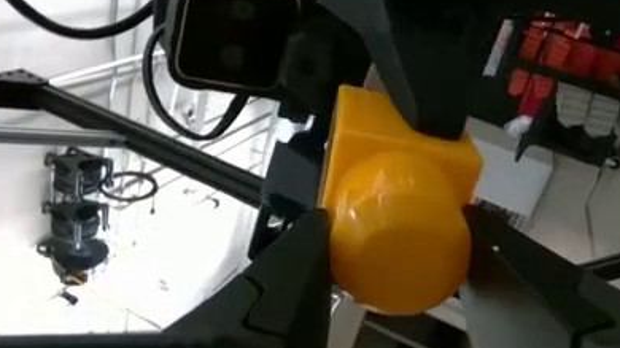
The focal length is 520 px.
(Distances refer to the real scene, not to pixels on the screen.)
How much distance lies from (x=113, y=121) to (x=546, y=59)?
84.67 inches

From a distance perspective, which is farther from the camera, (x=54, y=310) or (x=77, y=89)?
(x=54, y=310)

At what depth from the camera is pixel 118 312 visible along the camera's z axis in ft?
11.642

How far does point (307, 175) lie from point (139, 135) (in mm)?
632

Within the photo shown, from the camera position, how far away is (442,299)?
93mm

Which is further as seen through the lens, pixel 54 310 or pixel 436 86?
pixel 54 310

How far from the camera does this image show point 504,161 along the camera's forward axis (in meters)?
5.037

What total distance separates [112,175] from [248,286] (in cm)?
306.3

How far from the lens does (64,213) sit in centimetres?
281.5

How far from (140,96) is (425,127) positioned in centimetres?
333.6

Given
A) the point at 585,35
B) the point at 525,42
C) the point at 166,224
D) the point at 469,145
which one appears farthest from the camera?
the point at 166,224

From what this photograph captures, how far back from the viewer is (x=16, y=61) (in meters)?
2.365

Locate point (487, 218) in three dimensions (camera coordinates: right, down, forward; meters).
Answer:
(0.033, 0.008, 0.095)

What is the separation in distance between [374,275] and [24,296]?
10.801ft

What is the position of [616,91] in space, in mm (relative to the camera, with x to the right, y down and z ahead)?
(1432, -386, 2291)

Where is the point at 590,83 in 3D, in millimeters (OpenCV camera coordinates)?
(1326, -427, 2322)

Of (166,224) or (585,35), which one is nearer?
(585,35)

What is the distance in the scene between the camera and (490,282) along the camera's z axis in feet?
0.265

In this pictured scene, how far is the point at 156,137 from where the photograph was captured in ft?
2.509

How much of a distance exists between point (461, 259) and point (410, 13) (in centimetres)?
9.3

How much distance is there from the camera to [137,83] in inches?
124.21

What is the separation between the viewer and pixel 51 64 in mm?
2536

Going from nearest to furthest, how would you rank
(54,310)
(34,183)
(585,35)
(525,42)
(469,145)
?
(469,145)
(585,35)
(525,42)
(34,183)
(54,310)
